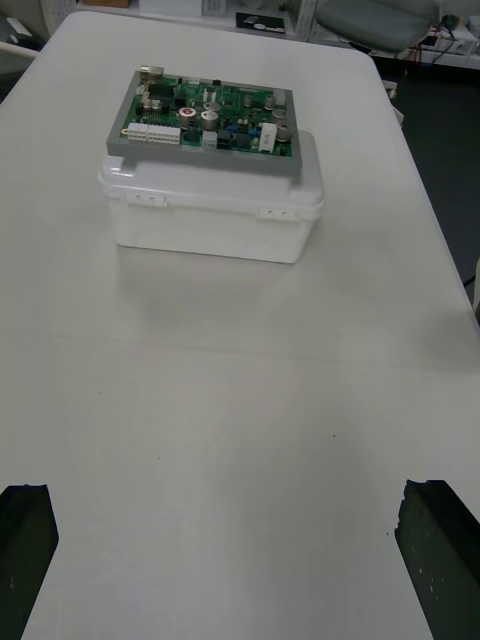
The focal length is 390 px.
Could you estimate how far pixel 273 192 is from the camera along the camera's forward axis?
1.340ft

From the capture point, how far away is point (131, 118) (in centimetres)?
41.3

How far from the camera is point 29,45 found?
1.303m

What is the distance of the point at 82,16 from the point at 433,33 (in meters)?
2.578

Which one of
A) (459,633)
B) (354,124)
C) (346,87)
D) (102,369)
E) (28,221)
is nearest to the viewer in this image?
(459,633)

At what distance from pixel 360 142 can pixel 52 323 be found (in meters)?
0.627

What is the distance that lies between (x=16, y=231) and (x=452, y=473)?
0.563 m

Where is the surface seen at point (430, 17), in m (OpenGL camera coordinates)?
(0.950, 1.479, -1.903)

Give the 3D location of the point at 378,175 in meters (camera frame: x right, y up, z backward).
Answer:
(0.244, 0.246, -0.671)

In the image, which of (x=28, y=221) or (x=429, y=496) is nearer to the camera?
(x=429, y=496)

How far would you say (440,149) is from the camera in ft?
7.300

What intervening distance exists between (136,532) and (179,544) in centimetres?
3.6

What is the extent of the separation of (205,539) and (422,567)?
264 mm

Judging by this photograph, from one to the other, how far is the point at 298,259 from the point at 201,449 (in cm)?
28.2

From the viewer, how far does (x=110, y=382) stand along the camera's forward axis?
1.274ft

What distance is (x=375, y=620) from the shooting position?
0.300 m

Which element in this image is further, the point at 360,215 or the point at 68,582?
the point at 360,215

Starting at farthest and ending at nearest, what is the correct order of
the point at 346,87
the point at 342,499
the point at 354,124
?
the point at 346,87, the point at 354,124, the point at 342,499

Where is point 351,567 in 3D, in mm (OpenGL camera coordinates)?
(94, -205, -320)

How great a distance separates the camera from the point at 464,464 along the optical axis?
0.385 metres

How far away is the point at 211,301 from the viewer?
464 mm

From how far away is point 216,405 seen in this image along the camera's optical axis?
0.388 m

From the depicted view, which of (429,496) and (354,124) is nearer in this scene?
(429,496)
